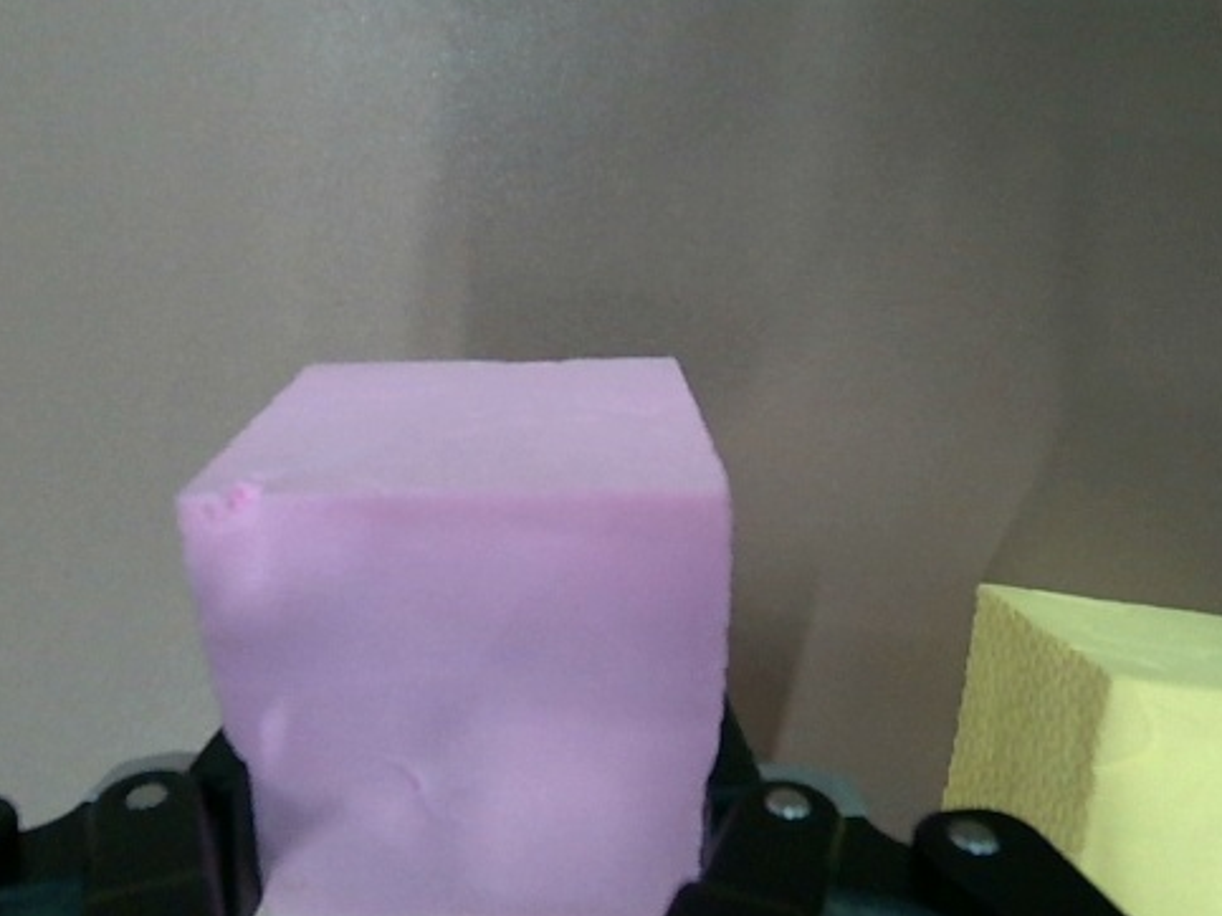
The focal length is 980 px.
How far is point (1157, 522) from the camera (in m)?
0.230
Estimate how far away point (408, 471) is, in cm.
11.4
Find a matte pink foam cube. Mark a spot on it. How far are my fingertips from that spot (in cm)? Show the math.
Where the fingertips would meet: at (492, 738), depth ≈ 16.4 cm
Matte pink foam cube: at (459, 565), depth ≈ 11.0 cm
Ahead = object depth − fingertip depth = 11.0 − 16.4 = -5.4 cm
Right of the fingertips ≈ 0.0 cm
Down from the fingertips ≈ -4.0 cm
Total distance = √(ahead² + right² + down²) = √((-5.4)² + 0.0² + (-4.0)²) = 6.7 cm
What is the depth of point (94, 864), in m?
0.100
